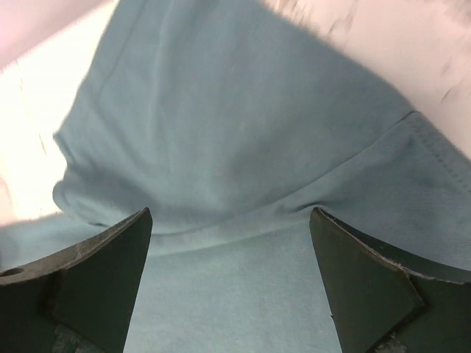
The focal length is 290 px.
How far left or right should I steer the arm to line up with the cloth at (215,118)?
Answer:
left 0.9 centimeters
how far away is the cloth from the camera in this shot
A) 33.2 centimeters
B) 18.0 centimeters
C) 113.1 centimeters
D) 61.3 centimeters
Answer:
B
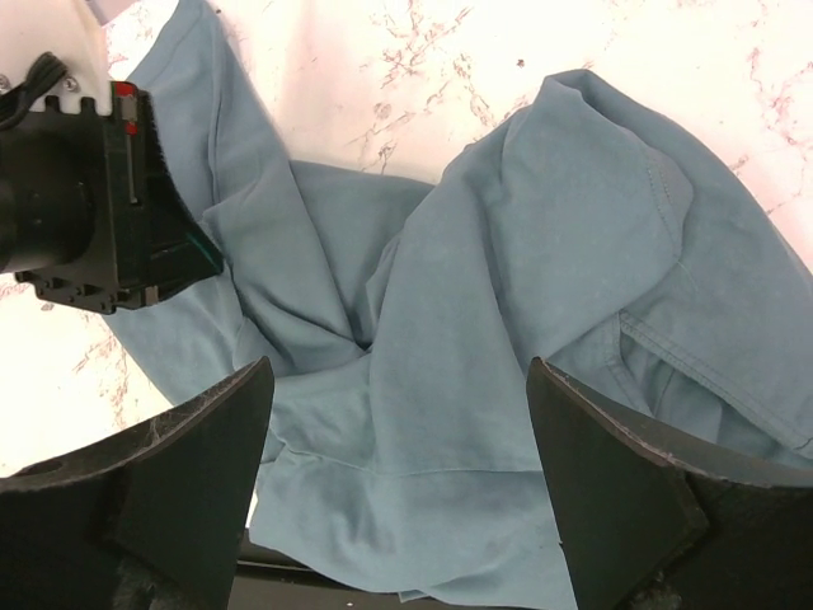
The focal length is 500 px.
How far left or right should I steer the arm to line up with the cloth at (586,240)?
A) left 9.6 centimeters
B) right 9.6 centimeters
Answer:
B
how far away is the cloth from the camera in this shot
A) 25.3 centimeters
B) 14.7 centimeters
Answer:
A
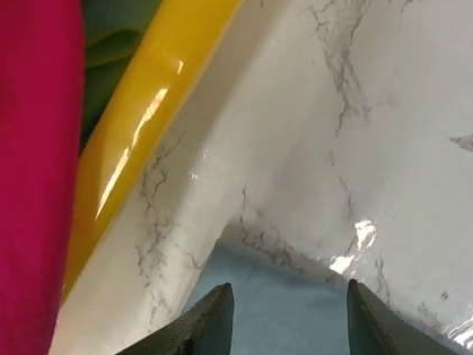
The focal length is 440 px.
How far left or right should I steer the arm to line up with the yellow tray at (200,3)?
Answer:
left 1.6 centimeters
how far away is the yellow tray from the camera in this shot
A) 4.2 centimeters
B) 8.3 centimeters
Answer:
B
